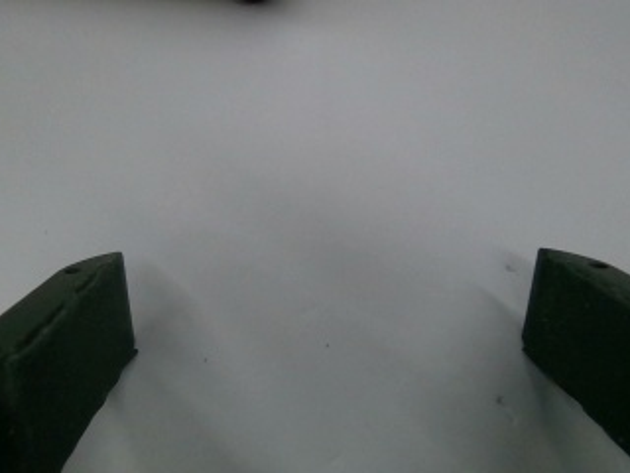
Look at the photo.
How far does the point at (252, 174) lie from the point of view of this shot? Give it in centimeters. 13.9 centimeters
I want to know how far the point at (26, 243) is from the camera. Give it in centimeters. 12.4 centimeters
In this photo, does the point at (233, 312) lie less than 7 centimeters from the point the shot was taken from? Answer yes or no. no
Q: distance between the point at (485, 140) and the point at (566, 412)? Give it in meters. 0.090 meters
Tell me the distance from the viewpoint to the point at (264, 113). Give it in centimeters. 15.0 centimeters
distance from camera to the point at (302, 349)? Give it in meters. 0.116 meters
